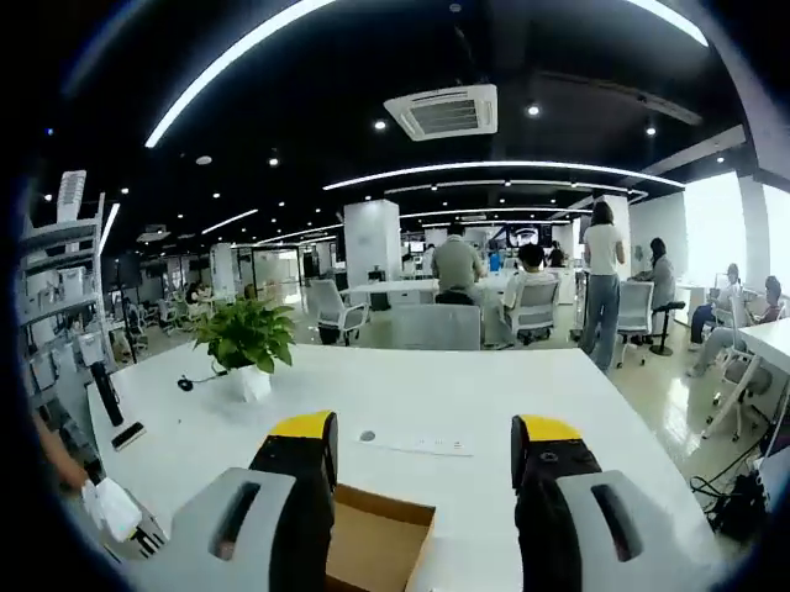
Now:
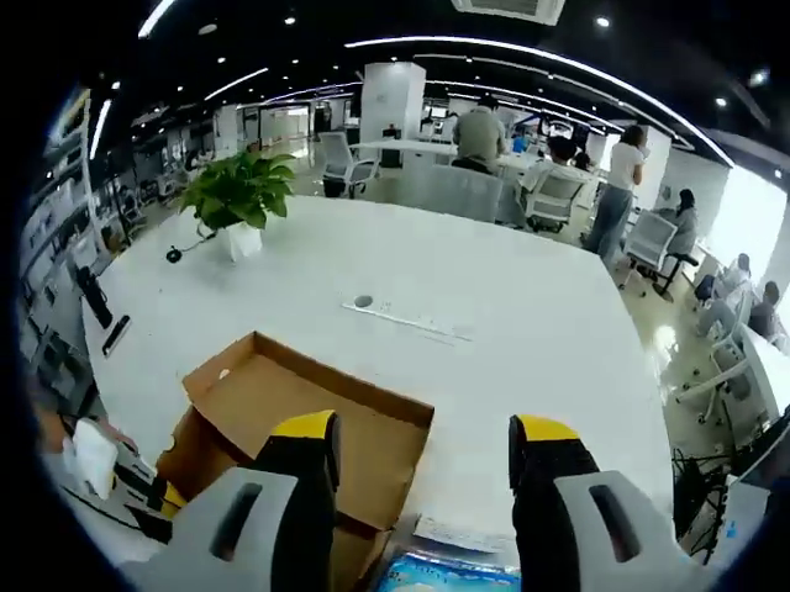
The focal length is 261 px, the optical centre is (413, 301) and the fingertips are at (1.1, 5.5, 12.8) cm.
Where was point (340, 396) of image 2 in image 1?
[345, 505]
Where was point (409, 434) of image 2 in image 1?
[411, 532]
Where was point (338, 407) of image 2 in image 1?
[343, 511]
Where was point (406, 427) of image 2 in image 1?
[409, 526]
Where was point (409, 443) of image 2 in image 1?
[411, 538]
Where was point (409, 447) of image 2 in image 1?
[412, 541]
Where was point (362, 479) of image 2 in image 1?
[367, 571]
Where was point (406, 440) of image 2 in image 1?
[409, 537]
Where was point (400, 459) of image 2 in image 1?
[403, 551]
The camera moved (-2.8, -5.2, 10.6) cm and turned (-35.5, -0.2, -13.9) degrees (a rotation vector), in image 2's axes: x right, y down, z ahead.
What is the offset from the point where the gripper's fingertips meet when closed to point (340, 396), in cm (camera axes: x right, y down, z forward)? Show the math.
Same point in image 1: (345, 505)
Lens distortion: too large to triangulate
Depth by eye ≈ 30.0 cm
Right of the camera ≈ -9.1 cm
Down from the camera ≈ 11.8 cm
Offset = (right, down, depth) − fingertips = (-9.1, 11.8, 30.0) − (1.1, 5.5, 12.8) = (-10.2, 6.3, 17.2) cm
Would the fingertips close on that exact spot? no
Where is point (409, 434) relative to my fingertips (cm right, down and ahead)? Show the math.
Same point in image 1: (411, 532)
Lens distortion: too large to triangulate
Depth by eye ≈ 27.5 cm
Right of the camera ≈ -0.5 cm
Down from the camera ≈ 15.5 cm
Offset = (right, down, depth) − fingertips = (-0.5, 15.5, 27.5) − (1.1, 5.5, 12.8) = (-1.6, 10.0, 14.7) cm
Would the fingertips close on that exact spot? no
